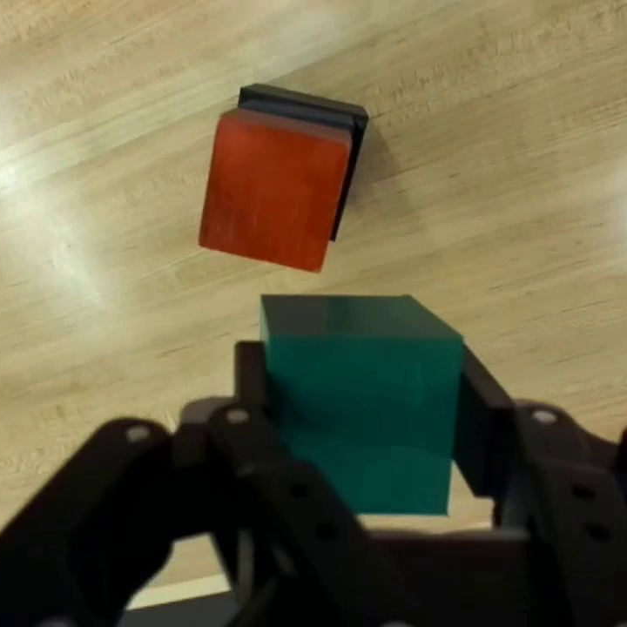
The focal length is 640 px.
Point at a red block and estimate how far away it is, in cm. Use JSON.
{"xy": [282, 158], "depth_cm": 23.0}
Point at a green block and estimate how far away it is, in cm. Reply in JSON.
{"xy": [363, 353], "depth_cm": 14.5}
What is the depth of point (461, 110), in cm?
37.1
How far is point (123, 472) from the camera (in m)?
0.105
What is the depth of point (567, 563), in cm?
7.9
